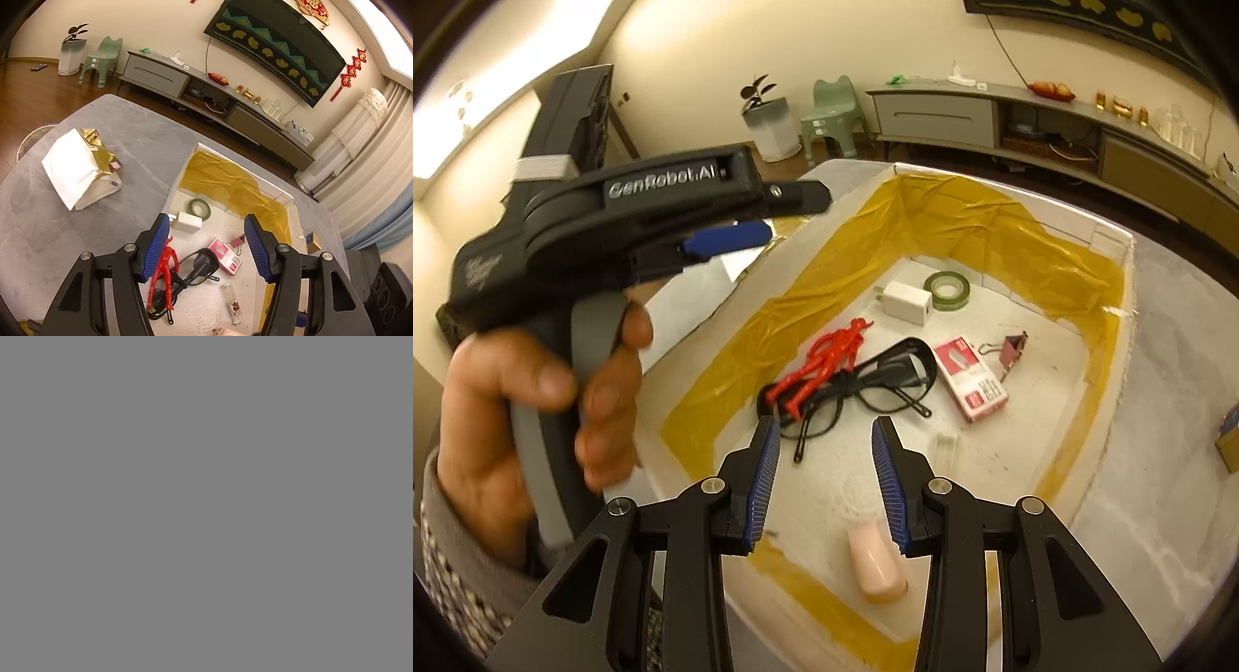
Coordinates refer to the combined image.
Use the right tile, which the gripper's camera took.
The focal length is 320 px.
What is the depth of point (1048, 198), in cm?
17.8
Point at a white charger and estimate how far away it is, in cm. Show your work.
Position in the image: (906, 301)
Endpoints: (898, 319), (910, 285)
Size in the image = √((910 − 898)² + (319 − 285)²) = 36 px
True size ≈ 3.3 cm
Depth = focal length × true size ÷ size in the image = 320 × 3.3 ÷ 36 = 29.3 cm
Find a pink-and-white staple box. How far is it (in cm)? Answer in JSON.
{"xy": [970, 376], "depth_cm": 22.1}
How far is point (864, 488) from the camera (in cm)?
20.9
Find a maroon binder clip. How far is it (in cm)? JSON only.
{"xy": [1012, 349], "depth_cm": 21.8}
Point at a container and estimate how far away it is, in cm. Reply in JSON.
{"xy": [701, 331], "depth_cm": 19.0}
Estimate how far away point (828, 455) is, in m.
0.23
